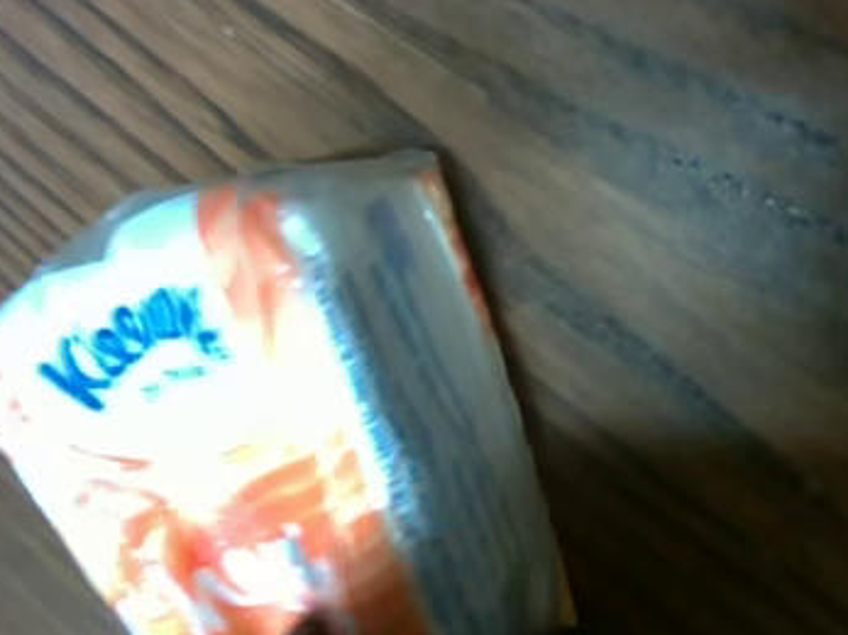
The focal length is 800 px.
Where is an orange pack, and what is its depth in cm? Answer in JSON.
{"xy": [230, 384], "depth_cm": 7.4}
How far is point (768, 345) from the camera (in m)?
0.077
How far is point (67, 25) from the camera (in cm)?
10.5
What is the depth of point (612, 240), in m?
0.081
